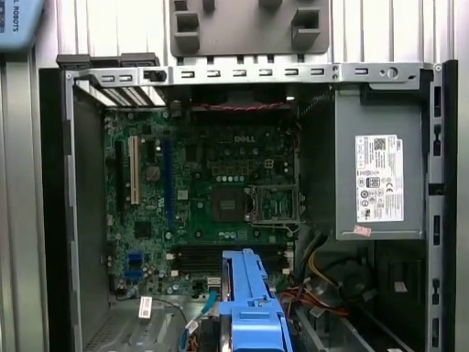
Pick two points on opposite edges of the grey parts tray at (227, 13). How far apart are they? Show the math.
True size ≈ 20.5 cm
Edges: (170, 14), (328, 14)
Apparent size = 328 - 170 = 158 px
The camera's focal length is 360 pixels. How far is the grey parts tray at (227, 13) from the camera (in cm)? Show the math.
Depth = focal length · true size / apparent size = 360 · 20.5 / 158 = 46.7 cm
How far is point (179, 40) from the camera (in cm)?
44.6
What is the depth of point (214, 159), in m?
0.47
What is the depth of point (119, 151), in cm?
45.9
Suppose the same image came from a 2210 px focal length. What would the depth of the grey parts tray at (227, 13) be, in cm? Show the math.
Depth = focal length · true size / apparent size = 2210 · 20.5 / 158 = 286.7 cm
